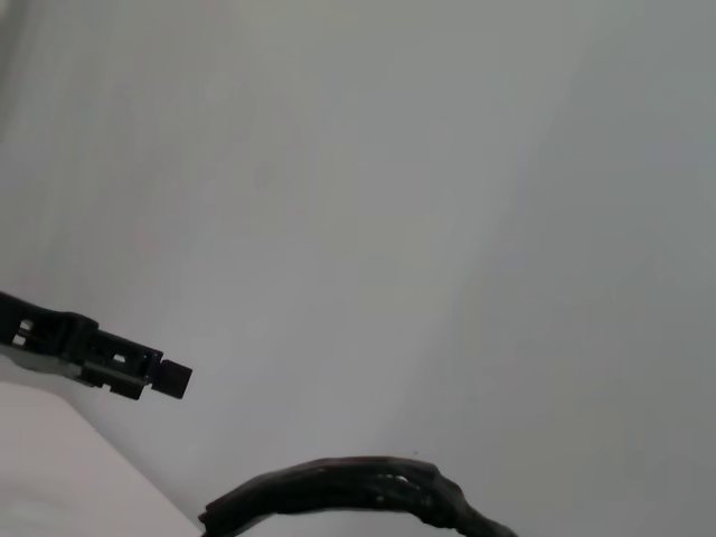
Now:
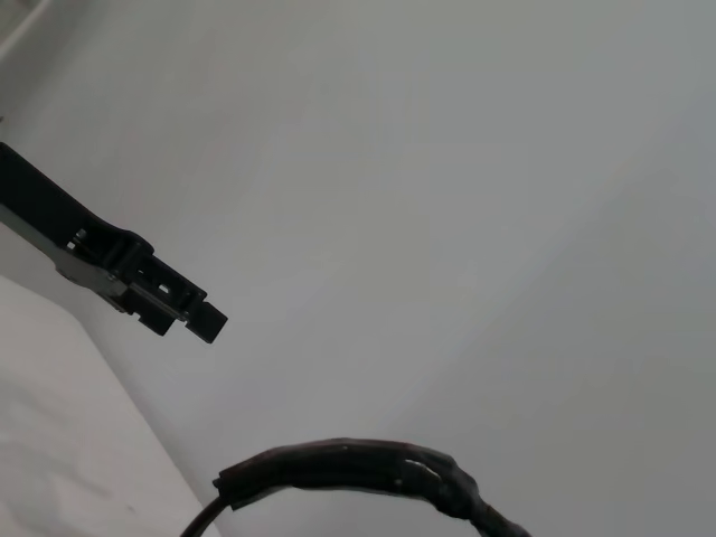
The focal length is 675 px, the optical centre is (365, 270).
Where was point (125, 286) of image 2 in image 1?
[80, 367]
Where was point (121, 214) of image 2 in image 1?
[80, 285]
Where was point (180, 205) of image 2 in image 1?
[134, 262]
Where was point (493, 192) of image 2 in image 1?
[428, 178]
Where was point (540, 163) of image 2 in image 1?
[465, 139]
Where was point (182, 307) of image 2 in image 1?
[141, 371]
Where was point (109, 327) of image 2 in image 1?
[94, 399]
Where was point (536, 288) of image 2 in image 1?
[489, 260]
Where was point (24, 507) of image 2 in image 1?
out of view
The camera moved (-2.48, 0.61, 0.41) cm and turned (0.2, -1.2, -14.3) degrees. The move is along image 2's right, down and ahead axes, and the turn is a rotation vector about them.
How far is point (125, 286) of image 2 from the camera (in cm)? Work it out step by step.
Match in image 1: (80, 367)
Lens distortion: small
Without the rotation = (80, 367) rotated by (-0.2, 1.2, 14.3) degrees = (81, 297)
Parallax in x = 81 - 125 = -44 px
Pixels from centre = 81 - 365 = -284 px
Depth = (focal length * move right - pixels from centre * move ahead) / parallax = (675 * (-2.48) - (-284) * 0.41) / (-44) = (-1674 - (-116.44)) / (-44) = -1557.56 / (-44) = 35.4 cm
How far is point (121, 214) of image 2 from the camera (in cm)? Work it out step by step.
Match in image 1: (80, 285)
Lens distortion: small
Without the rotation = (80, 285) rotated by (-0.2, 1.2, 14.3) degrees = (101, 219)
Parallax in x = 101 - 121 = -20 px
Pixels from centre = 101 - 365 = -264 px
Depth = (focal length * move right - pixels from centre * move ahead) / parallax = (675 * (-2.48) - (-264) * 0.41) / (-20) = (-1674 - (-108.24)) / (-20) = -1565.76 / (-20) = 78.3 cm
